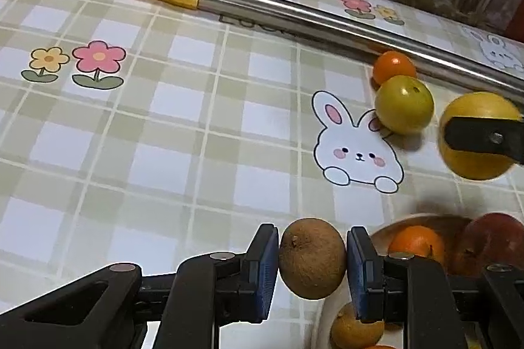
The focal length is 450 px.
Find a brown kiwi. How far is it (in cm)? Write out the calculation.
Pixel: (313, 258)
Endpoints: (312, 218), (312, 300)
Size in pixels = 300 - 218 = 82 px
Real size ≈ 2.6 cm
Distance from the camera = focal length × real size / size in pixels = 450 × 2.6 / 82 = 14.3 cm
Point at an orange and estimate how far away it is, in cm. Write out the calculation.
Pixel: (394, 68)
Endpoints: (372, 71), (411, 61)
Size in pixels = √((411 - 372)² + (71 - 61)²) = 40 px
Real size ≈ 3.6 cm
Distance from the camera = focal length × real size / size in pixels = 450 × 3.6 / 40 = 40.5 cm
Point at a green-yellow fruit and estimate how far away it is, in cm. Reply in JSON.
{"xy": [403, 102], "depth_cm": 34.3}
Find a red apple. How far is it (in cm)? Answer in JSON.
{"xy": [501, 243], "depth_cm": 23.5}
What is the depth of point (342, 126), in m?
0.351
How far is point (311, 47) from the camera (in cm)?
41.4
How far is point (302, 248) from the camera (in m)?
0.132
